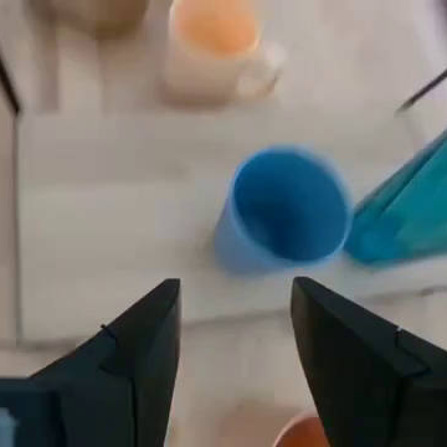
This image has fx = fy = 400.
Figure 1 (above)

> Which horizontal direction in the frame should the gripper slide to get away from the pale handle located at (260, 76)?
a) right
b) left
b
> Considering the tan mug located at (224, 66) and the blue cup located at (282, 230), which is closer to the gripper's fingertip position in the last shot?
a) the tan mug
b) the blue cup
b
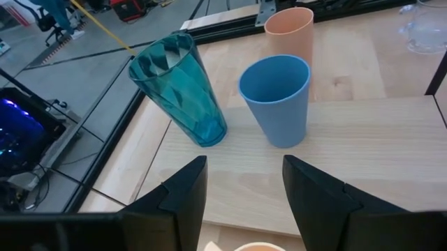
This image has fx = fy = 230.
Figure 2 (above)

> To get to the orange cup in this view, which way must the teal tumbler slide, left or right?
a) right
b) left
a
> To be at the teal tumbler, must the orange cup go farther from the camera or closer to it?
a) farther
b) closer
b
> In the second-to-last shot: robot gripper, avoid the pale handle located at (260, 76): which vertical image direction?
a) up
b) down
b
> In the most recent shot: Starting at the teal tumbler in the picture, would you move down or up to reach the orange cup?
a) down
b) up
b
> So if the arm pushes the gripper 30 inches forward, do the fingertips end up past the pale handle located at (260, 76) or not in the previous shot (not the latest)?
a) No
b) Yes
b
